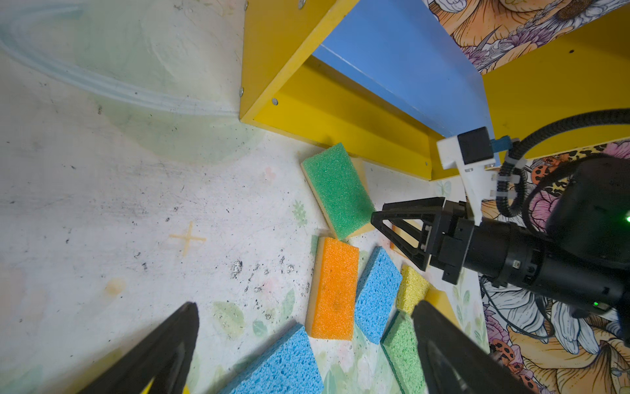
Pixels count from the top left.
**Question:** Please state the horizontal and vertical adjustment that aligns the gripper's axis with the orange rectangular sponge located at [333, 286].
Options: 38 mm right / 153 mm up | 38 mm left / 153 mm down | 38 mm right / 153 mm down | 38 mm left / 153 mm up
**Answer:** 38 mm right / 153 mm down

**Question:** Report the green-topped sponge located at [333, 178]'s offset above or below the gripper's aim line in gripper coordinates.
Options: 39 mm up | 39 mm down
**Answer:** 39 mm down

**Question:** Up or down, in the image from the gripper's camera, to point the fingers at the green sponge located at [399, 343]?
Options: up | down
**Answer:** down

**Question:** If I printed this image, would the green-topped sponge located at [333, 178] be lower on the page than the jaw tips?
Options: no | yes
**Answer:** no

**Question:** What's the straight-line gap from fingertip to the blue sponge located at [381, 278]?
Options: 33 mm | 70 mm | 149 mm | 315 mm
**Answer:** 315 mm

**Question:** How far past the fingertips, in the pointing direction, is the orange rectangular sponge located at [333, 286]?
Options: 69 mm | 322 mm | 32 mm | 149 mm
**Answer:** 149 mm

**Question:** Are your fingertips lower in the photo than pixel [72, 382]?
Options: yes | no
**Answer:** no

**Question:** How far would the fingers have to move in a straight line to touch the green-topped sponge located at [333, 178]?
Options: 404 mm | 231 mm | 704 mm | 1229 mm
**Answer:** 231 mm

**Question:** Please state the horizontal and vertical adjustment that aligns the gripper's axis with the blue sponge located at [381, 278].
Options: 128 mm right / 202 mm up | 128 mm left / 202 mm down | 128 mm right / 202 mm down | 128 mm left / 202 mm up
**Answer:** 128 mm right / 202 mm down

